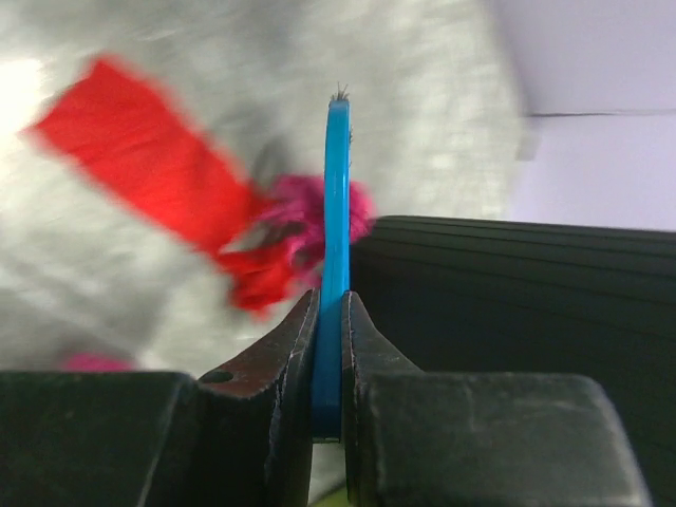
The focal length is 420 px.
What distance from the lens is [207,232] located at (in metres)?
0.21

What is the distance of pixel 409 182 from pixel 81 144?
0.25 m

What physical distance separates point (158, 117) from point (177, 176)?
2.7 cm

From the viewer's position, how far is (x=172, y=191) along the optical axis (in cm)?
19.2

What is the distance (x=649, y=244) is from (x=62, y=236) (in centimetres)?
25.6

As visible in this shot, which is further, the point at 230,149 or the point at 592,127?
the point at 592,127

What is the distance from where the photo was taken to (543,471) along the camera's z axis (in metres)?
0.03

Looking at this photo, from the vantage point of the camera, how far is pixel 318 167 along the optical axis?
266 mm

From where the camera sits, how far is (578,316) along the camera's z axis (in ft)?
0.57

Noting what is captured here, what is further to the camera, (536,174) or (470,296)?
(536,174)

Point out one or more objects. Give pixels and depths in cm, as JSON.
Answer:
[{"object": "pink wad", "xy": [302, 211], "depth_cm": 23.0}, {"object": "red strip", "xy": [148, 169], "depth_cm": 18.2}, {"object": "thin blue brush", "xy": [336, 211], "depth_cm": 15.7}]

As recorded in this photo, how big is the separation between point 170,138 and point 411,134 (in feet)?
0.69

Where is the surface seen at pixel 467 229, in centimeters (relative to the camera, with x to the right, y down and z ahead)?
(7.5, -1.3, 25.8)

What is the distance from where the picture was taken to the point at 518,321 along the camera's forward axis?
0.19 metres

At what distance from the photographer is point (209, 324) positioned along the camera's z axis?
222 millimetres

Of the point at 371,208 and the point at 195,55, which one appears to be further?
the point at 371,208

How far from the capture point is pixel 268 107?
8.99 inches

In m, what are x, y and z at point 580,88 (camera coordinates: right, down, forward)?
(0.283, -0.197, 0.496)
